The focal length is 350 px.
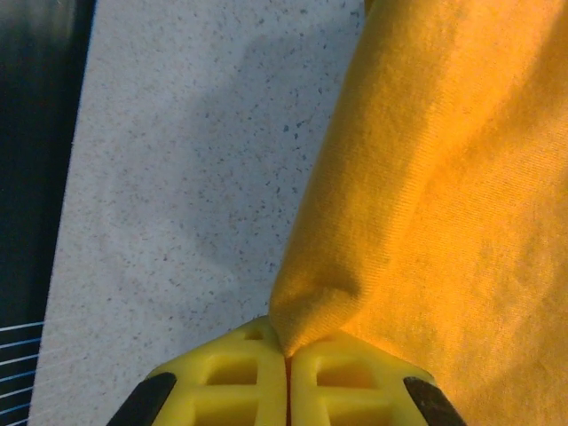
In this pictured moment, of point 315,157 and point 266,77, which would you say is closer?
point 315,157

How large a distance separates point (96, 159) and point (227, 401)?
32.1 centimetres

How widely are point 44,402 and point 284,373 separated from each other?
39.8cm

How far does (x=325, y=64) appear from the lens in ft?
0.644

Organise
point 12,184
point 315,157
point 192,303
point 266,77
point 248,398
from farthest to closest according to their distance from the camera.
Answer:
point 12,184 > point 192,303 > point 266,77 > point 315,157 > point 248,398

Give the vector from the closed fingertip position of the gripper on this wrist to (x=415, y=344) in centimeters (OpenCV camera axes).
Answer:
(5.1, 1.9, 4.4)

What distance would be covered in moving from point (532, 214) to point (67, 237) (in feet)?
1.225

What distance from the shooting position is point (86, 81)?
340 millimetres

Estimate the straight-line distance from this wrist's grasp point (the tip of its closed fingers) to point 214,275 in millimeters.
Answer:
146

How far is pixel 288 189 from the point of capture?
0.204m

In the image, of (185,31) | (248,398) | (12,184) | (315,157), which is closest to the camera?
(248,398)

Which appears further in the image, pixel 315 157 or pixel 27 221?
pixel 27 221

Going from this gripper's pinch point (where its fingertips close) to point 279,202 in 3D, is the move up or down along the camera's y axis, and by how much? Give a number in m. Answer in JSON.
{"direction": "up", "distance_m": 0.040}

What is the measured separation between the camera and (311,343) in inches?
2.98

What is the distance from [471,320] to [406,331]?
0.026 meters

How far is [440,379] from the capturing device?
0.136 meters

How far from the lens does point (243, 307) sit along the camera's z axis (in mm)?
216

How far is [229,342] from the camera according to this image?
7.7 centimetres

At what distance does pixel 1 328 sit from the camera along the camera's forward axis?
0.344 metres

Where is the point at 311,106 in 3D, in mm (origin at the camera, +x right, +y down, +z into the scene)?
(16, -61, 199)

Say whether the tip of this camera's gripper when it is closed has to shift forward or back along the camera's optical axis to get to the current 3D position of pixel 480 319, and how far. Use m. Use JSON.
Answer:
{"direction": "forward", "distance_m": 0.043}

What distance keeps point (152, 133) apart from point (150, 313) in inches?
5.60

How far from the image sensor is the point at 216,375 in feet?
0.233

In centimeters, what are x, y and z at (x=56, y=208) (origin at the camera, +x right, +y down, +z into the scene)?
(-24.4, -0.5, 36.7)

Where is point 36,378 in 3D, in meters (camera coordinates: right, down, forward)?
(-0.255, 0.172, 0.353)

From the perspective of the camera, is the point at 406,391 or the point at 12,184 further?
the point at 12,184

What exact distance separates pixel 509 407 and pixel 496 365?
1.5 cm
